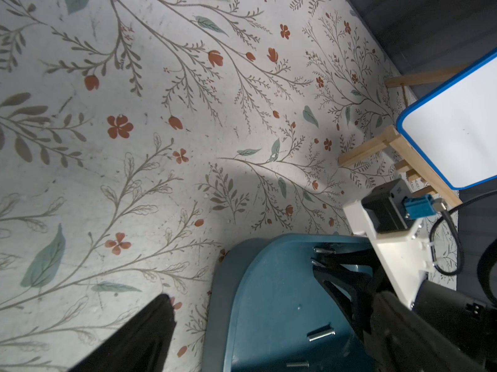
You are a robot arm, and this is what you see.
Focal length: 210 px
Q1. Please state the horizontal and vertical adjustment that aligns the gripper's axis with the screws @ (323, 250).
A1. Right: 0.066 meters / down: 0.098 meters.

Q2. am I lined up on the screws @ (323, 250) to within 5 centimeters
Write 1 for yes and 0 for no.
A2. 0

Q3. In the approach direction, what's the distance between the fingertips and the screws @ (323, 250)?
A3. 0.137 meters.

